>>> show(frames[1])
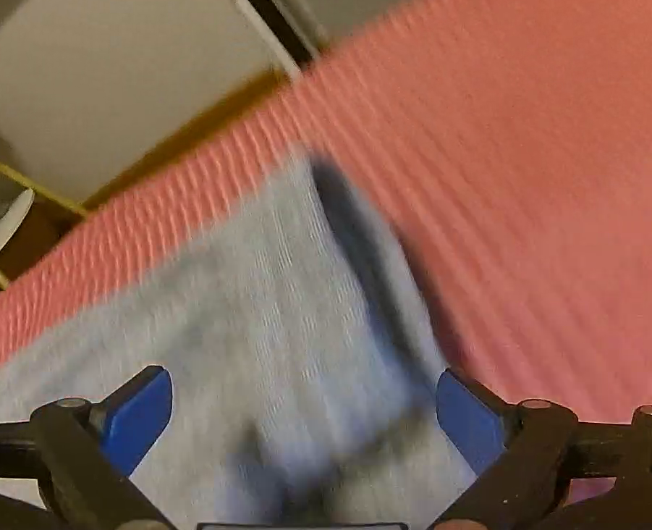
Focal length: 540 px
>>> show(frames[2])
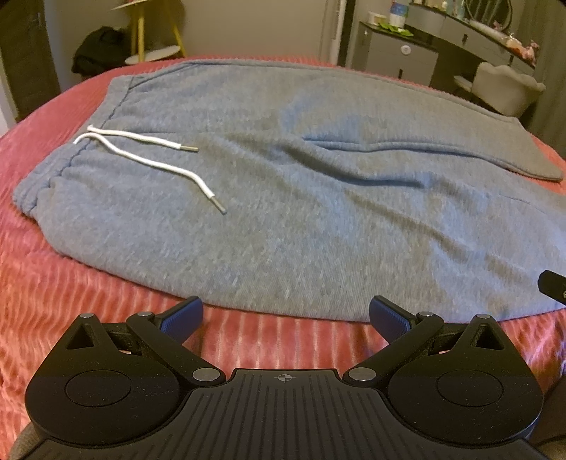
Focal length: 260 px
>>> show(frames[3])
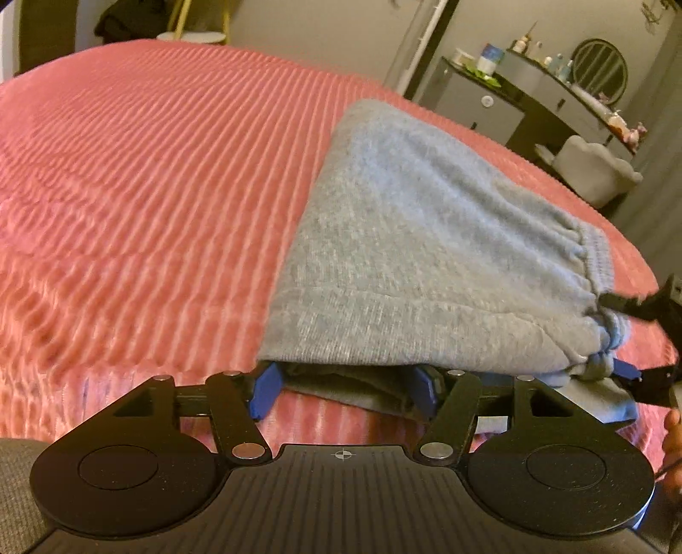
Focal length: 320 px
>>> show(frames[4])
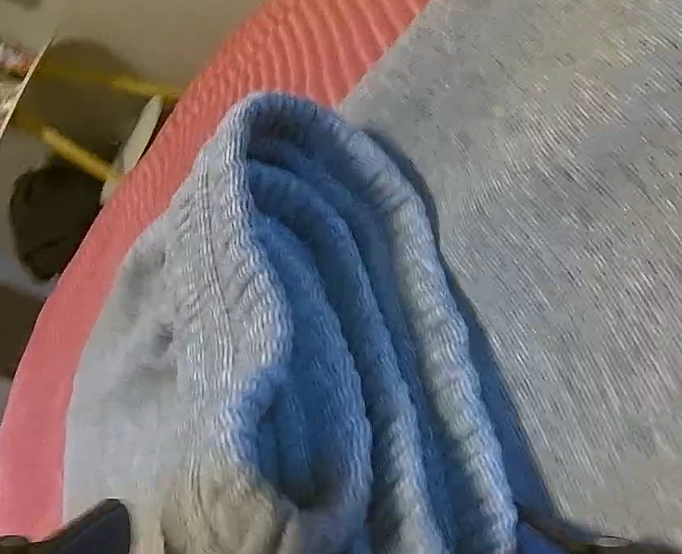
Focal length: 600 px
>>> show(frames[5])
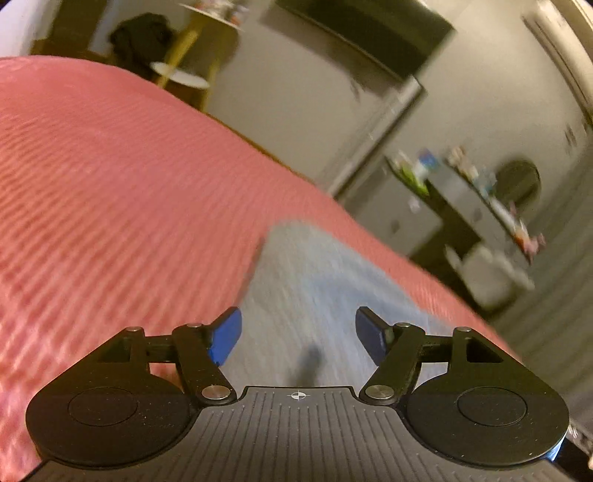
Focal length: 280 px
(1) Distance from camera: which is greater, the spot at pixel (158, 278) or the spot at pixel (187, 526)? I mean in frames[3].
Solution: The spot at pixel (158, 278)
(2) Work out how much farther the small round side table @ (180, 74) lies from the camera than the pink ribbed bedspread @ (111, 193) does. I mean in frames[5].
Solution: Approximately 109.3 cm
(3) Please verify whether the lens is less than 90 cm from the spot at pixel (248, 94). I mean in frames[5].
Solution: Nope
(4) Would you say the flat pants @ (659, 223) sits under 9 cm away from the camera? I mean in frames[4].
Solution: Nope
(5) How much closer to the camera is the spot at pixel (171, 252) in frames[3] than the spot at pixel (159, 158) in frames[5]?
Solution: 12.8 cm
